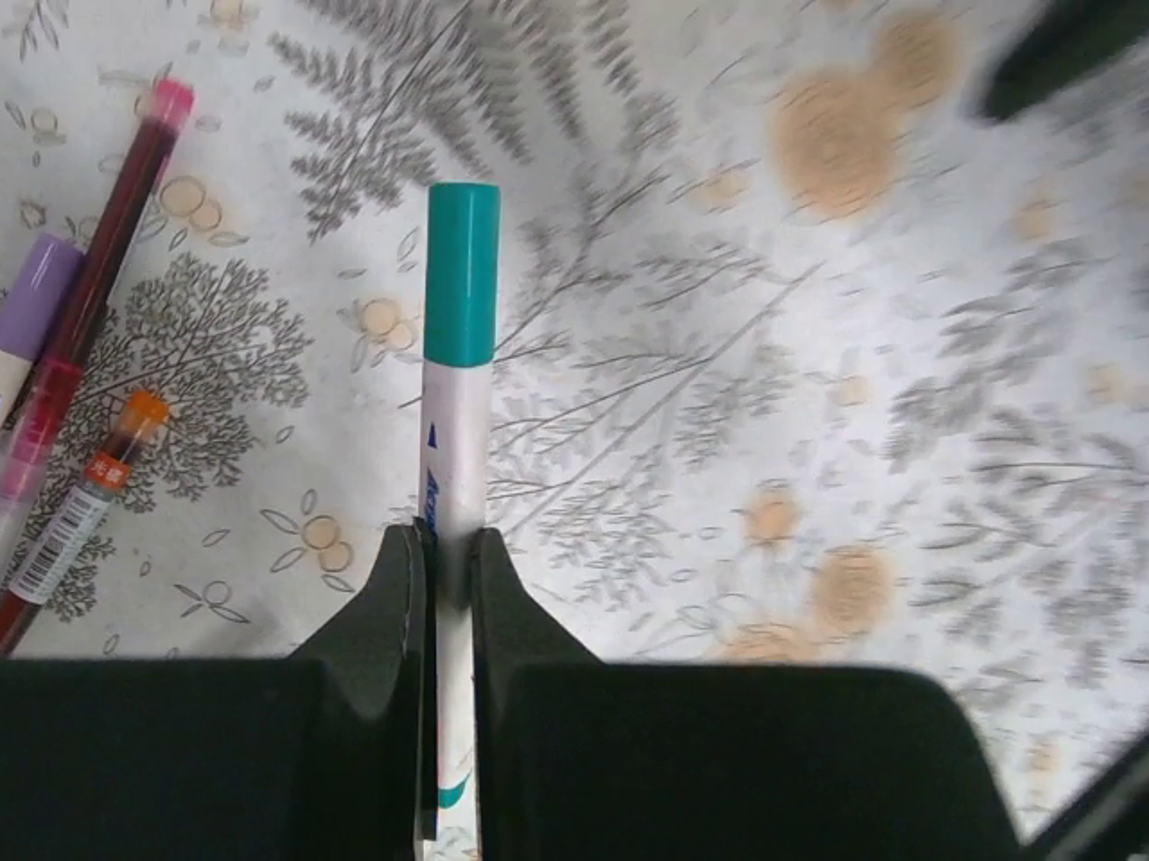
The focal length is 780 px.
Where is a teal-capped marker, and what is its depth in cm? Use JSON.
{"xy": [464, 205], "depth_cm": 12.6}
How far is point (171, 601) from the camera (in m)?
0.204
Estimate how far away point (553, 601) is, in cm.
22.6
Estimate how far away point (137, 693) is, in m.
0.033
